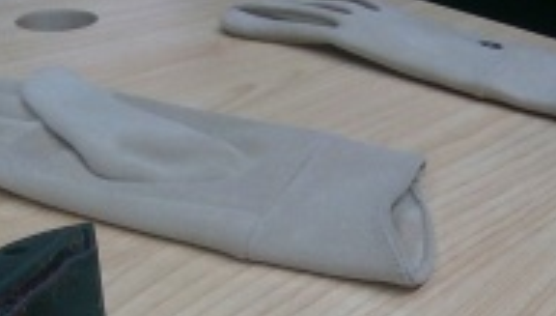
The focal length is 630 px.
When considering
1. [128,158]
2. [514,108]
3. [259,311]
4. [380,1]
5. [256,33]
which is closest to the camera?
[259,311]

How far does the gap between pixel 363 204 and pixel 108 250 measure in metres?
0.092

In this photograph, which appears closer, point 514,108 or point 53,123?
point 53,123

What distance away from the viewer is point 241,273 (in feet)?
0.680

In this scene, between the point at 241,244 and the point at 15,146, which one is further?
the point at 15,146

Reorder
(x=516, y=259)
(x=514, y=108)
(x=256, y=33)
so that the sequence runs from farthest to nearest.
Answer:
(x=256, y=33)
(x=514, y=108)
(x=516, y=259)

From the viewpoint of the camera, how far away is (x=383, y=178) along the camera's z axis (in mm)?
248

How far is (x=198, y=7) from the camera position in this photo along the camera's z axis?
1.580 feet

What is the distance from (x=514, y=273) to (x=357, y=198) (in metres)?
0.065

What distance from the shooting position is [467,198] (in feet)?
0.817

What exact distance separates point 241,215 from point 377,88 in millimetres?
146

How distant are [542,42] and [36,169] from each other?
0.341 metres

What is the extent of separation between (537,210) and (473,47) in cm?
15.6

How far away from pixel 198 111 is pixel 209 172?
5.2 cm

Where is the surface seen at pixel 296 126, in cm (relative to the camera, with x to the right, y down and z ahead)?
(0.9, -1.3, 27.9)

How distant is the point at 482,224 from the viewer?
23.2 centimetres

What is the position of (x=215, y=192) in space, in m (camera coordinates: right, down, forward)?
(-0.023, 0.014, 0.247)

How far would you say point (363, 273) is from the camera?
0.663 ft

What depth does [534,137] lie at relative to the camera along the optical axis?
0.298 metres

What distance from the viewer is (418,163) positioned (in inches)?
10.00

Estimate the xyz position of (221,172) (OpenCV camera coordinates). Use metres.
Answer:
(-0.022, 0.006, 0.255)

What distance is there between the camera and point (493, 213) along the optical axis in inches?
9.41

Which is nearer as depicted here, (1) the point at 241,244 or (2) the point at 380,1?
(1) the point at 241,244
